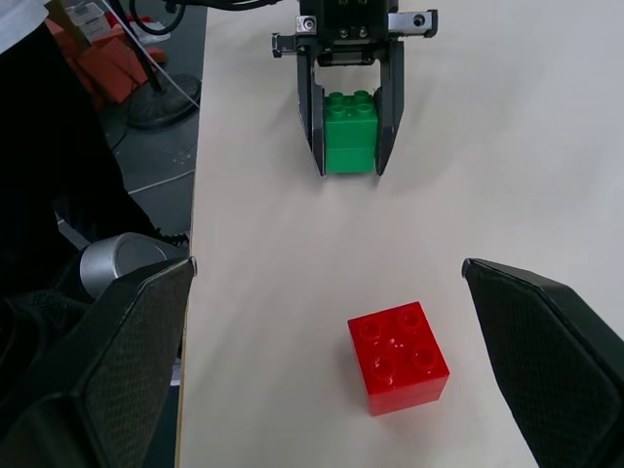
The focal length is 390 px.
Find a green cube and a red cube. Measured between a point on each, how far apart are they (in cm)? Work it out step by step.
Green cube: pixel (350, 132), depth ≈ 22.2 cm
Red cube: pixel (399, 356), depth ≈ 14.1 cm
Offset across the image ≈ 10.3 cm
Depth offset = 22.2 − 14.1 = 8.1 cm
Distance = √(offset across the image² + depth offset²) = √(10.3² + 8.1²) = 13.1 cm
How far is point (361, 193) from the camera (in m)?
0.24
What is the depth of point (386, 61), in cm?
21.8
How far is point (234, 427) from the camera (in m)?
0.17
